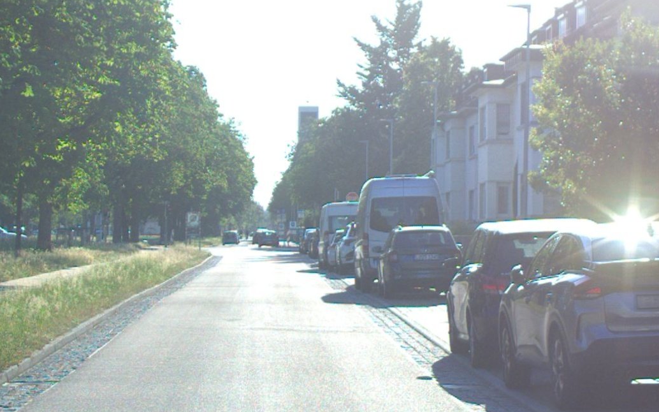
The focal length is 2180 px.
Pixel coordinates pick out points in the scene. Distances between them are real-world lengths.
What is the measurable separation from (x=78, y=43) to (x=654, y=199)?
16845mm

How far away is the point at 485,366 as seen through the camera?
2456cm

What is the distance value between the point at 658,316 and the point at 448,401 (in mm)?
2586

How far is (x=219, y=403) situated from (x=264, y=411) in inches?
36.8

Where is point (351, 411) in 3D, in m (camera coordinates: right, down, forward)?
(0.18, 1.69, 18.11)

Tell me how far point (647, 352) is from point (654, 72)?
21175 millimetres

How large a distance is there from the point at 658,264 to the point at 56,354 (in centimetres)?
921

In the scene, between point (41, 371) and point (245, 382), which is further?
point (41, 371)

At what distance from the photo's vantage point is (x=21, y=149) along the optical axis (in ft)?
210

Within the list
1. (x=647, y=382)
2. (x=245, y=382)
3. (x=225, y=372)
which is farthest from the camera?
(x=225, y=372)

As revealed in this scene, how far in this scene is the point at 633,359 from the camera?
17502 millimetres

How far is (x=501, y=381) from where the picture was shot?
73.6 feet

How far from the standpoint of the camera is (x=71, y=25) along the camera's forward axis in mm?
46525

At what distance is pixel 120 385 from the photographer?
69.7 feet

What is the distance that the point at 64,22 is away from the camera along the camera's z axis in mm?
46676

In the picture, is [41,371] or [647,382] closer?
[647,382]

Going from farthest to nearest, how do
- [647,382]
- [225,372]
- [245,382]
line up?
1. [225,372]
2. [245,382]
3. [647,382]

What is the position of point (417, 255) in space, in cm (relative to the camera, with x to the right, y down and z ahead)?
(176, 99, 4413)

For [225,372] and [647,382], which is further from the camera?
[225,372]

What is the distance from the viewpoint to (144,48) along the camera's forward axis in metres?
55.2

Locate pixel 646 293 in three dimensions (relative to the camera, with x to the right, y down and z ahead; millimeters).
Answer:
(2530, 696, 17484)

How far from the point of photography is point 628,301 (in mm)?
17602

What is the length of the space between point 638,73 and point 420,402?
22035 millimetres
